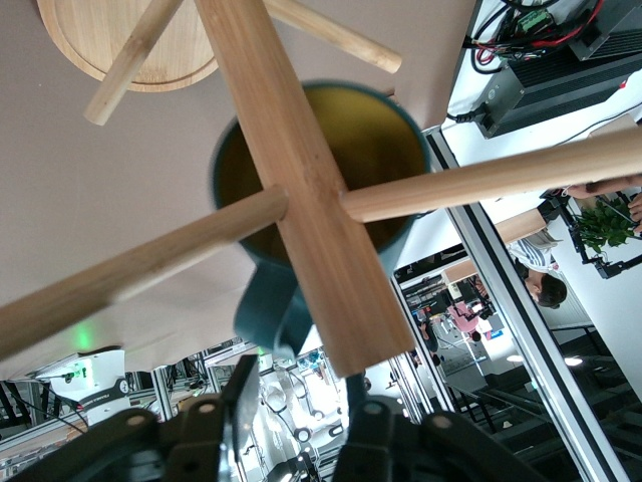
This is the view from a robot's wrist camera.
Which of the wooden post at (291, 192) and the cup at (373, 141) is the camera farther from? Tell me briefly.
The cup is further away.
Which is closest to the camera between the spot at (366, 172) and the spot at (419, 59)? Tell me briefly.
the spot at (366, 172)
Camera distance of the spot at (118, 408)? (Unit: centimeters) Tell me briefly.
The camera is 109.0 cm from the spot at (118, 408).
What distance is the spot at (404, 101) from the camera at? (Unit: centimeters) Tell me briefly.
Looks like 53.5 cm.
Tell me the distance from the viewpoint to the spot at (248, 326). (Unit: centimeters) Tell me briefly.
Estimated at 15.1 cm.
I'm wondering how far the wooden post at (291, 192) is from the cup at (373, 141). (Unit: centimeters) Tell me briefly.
5.7 cm
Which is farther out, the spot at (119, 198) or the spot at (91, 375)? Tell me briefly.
My answer is the spot at (91, 375).
